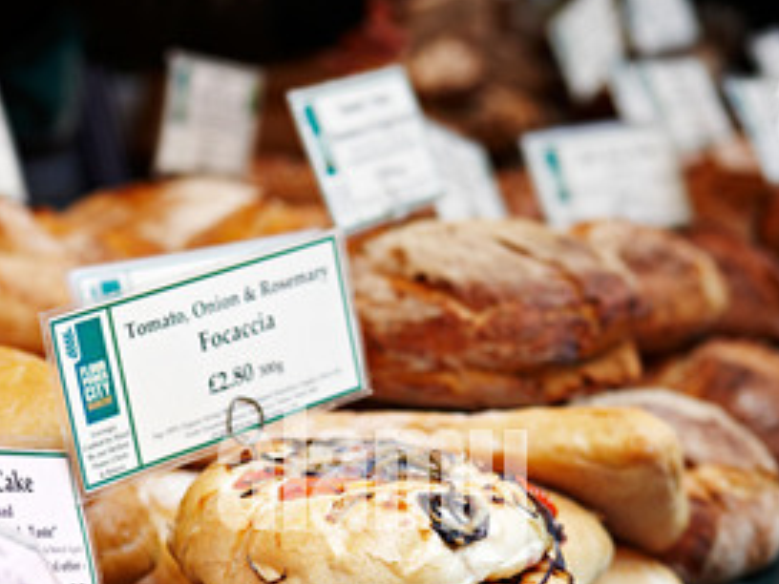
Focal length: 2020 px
Looking at this picture, how long is the white price card seen at (207, 359)?
(A) 5.9 inches
(B) 3.7 inches
(C) 1.4 inches
(D) 2.3 inches
A
How far back from the lens is the white price card seen at (207, 359)?
(A) 75.9 inches
(B) 19.7 inches
(C) 38.7 inches
C
